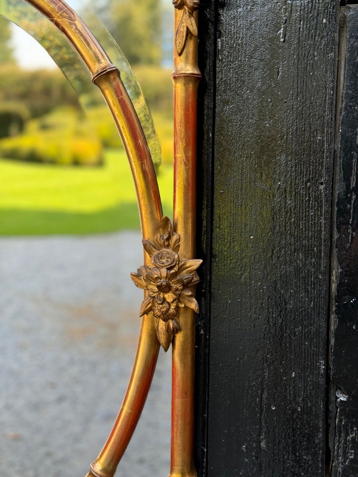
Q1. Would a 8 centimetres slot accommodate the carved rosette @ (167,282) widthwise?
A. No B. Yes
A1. B

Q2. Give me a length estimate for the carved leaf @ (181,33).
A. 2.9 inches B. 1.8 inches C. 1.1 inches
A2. B

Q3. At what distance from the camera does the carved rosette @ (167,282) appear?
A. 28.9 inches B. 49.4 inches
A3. A

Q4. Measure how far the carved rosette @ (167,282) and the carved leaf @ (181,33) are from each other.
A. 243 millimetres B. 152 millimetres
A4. A

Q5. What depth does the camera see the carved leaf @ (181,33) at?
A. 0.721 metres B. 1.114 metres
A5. A

